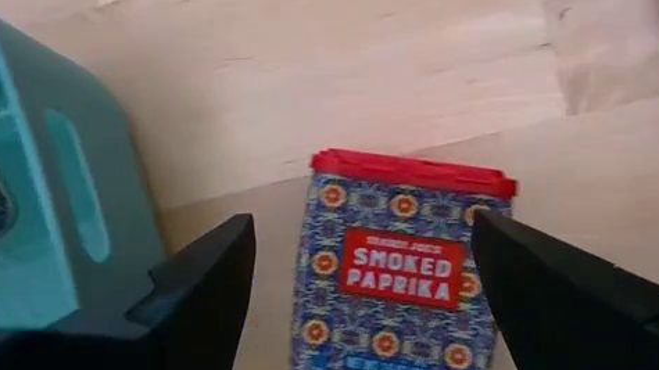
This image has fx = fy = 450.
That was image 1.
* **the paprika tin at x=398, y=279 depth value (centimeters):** 14.6
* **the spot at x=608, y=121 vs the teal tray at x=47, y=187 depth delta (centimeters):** 6.2
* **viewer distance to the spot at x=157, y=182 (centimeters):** 19.9
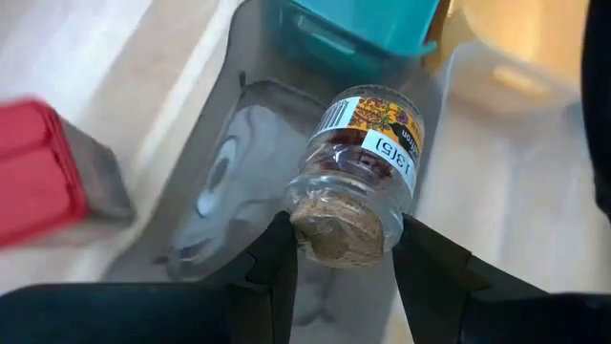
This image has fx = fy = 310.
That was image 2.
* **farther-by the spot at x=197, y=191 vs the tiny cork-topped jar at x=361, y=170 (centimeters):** 14.5
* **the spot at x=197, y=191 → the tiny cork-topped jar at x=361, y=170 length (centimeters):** 17.6
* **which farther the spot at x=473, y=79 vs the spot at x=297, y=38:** spot at x=473, y=79
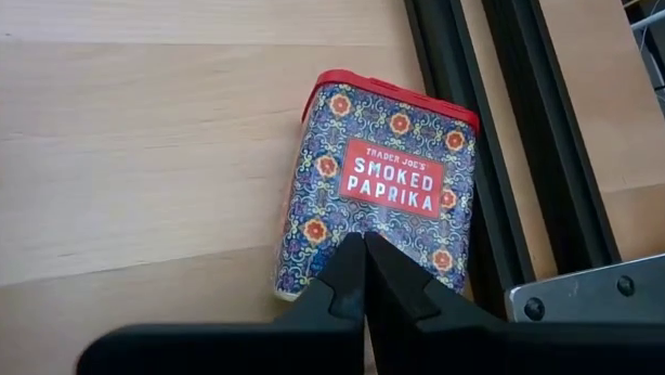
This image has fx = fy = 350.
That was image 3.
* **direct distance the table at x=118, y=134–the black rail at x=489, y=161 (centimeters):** 16.5
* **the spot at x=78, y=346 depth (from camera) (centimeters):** 12.7
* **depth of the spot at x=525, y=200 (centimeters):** 18.5
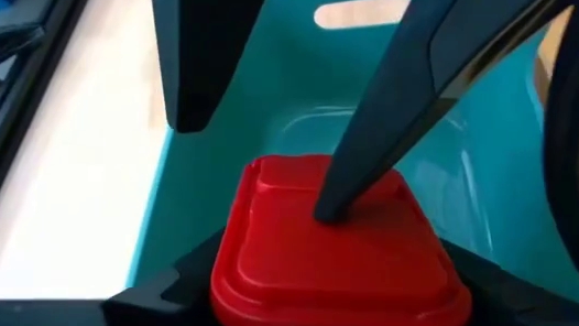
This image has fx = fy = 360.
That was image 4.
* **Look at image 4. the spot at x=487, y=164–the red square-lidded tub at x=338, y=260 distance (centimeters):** 14.3
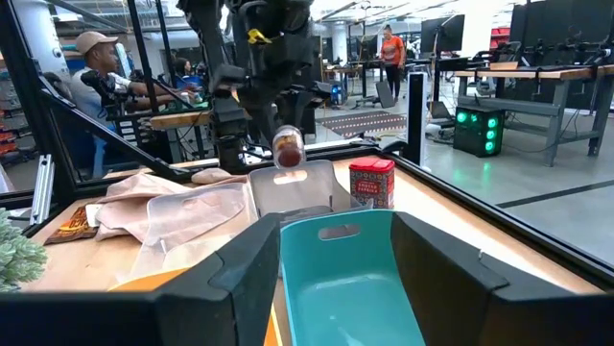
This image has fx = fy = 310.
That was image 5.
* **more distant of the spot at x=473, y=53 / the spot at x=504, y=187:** spot at x=473, y=53
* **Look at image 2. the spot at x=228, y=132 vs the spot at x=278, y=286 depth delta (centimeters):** 18.1
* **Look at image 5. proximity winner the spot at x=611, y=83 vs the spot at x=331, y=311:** spot at x=331, y=311
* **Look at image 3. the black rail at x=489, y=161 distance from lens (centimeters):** 16.7
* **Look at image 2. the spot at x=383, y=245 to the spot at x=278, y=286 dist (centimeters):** 3.6
